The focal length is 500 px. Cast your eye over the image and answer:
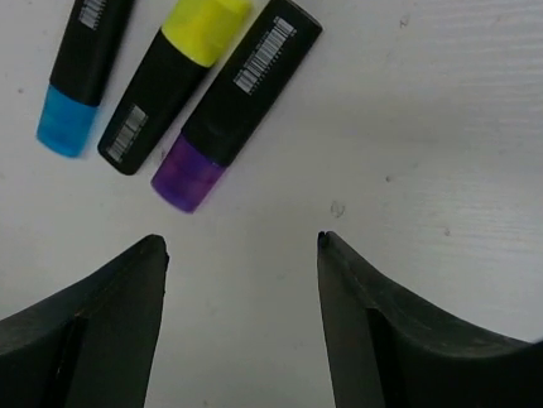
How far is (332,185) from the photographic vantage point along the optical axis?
0.220m

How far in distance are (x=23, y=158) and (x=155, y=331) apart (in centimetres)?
18.9

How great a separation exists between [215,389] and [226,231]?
0.342 feet

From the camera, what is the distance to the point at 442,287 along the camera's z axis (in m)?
0.223

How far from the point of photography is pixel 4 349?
6.7 cm

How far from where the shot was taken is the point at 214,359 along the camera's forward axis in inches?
11.16

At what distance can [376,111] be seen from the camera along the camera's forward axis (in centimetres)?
20.2

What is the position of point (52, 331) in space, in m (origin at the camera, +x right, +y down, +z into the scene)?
(-0.034, 0.020, 0.077)

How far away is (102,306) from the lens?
0.296 feet

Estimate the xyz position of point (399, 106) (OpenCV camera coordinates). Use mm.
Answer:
(51, -39, 198)

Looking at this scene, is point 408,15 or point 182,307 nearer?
point 408,15

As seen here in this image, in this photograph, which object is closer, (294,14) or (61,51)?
(294,14)

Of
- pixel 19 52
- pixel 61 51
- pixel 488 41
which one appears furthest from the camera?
pixel 19 52

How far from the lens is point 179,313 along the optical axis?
0.279 metres

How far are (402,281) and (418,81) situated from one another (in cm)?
8.9

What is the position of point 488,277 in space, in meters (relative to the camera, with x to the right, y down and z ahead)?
(0.091, 0.031, 0.214)

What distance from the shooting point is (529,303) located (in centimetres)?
21.3

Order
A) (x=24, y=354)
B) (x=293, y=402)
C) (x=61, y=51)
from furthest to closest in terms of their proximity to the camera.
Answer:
(x=293, y=402), (x=61, y=51), (x=24, y=354)

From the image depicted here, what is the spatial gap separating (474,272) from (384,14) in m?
0.113

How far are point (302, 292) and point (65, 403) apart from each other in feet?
0.598

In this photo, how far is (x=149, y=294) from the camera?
0.123m

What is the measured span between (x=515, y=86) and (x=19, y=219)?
26.8cm

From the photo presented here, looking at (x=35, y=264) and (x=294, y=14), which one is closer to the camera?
(x=294, y=14)
